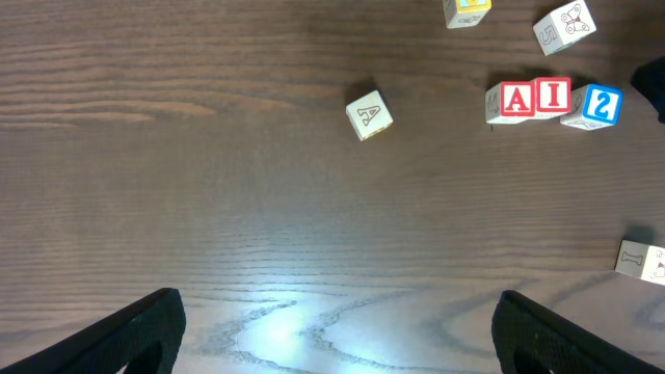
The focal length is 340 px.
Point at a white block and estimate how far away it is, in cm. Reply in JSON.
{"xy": [640, 261], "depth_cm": 28.7}
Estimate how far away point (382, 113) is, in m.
0.284
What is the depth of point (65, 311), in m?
0.319
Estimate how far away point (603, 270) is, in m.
0.312
